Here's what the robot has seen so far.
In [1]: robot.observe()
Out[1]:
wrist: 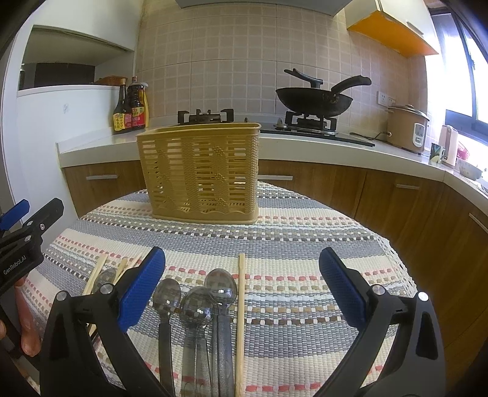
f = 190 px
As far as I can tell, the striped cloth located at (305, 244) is 25 cm from the camera.
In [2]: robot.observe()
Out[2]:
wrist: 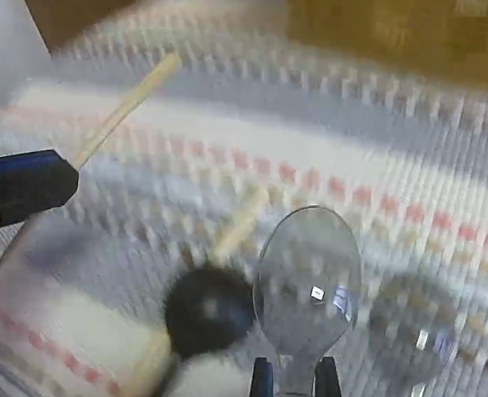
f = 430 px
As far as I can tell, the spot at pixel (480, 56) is 21 cm from the camera.
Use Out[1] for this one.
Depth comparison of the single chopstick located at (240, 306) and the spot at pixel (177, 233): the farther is the spot at pixel (177, 233).
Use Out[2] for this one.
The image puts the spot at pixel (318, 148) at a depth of 22 cm.
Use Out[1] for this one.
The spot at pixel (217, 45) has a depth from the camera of 74 cm.
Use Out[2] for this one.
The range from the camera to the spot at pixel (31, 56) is 63 cm.
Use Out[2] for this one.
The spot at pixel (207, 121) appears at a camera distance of 25 cm.
